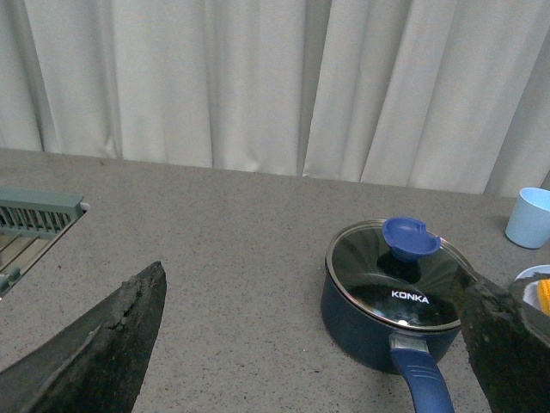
Operator: Are the parallel jaws to the left of the lid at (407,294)? Yes or no?
Robot: yes
Operator: Which way do you shift the gripper sideways to narrow the gap between it and the pot at (388,311)?
Robot: right
